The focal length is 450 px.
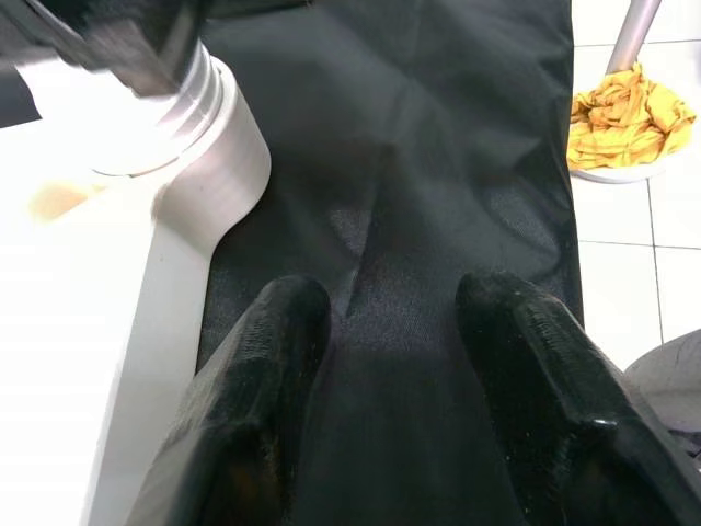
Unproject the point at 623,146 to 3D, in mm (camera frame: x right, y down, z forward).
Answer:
(520, -227, 863)

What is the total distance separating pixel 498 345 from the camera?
0.260ft

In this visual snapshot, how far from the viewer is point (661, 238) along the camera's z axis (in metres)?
0.83

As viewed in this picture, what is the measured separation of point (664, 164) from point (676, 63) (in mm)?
264

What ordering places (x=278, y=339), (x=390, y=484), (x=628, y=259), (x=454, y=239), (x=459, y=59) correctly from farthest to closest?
(x=628, y=259) → (x=459, y=59) → (x=454, y=239) → (x=390, y=484) → (x=278, y=339)

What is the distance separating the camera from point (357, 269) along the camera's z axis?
0.13 metres

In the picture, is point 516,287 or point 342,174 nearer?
point 516,287

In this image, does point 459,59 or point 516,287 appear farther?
point 459,59

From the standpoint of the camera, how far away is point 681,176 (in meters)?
0.86

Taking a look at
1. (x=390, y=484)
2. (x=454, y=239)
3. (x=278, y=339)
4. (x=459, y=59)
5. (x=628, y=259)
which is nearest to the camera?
(x=278, y=339)

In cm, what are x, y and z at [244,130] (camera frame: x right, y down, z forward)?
(-3.1, -3.7, 12.7)

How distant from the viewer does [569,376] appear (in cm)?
6.1

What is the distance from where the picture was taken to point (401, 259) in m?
0.13

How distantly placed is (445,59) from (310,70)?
0.05 meters

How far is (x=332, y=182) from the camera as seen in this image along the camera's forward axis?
145 mm

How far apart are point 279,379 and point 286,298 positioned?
26mm

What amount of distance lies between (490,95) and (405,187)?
0.05 m

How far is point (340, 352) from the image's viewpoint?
115mm

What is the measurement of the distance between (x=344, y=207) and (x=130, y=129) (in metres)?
0.06

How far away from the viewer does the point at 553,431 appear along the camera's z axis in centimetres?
6.1

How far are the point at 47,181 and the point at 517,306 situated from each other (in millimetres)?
129

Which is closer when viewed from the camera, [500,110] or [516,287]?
[516,287]

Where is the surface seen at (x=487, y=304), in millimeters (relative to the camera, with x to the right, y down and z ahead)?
(25, 8, 85)
